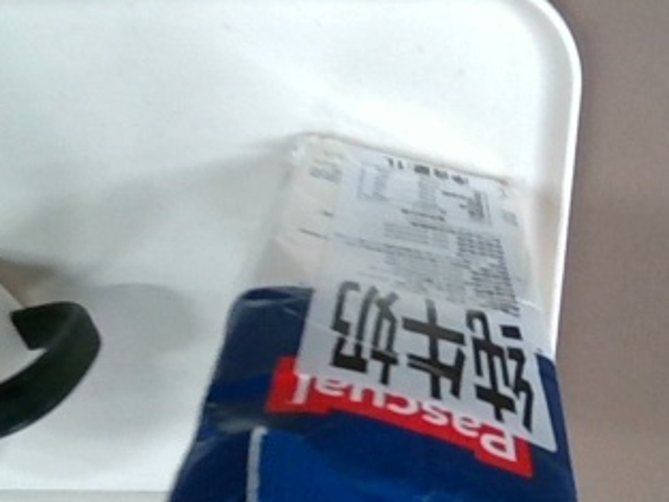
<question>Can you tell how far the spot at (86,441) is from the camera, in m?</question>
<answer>Roughly 0.336 m from the viewpoint.</answer>
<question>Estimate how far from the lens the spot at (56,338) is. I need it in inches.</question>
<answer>That's 10.1 in.</answer>
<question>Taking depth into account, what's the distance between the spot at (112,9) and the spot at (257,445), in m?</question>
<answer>Straight line: 0.184 m.</answer>
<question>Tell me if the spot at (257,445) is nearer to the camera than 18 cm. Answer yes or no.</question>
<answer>yes</answer>
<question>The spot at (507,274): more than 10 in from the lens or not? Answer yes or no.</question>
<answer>no</answer>
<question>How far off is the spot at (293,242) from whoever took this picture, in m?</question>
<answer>Roughly 0.197 m.</answer>
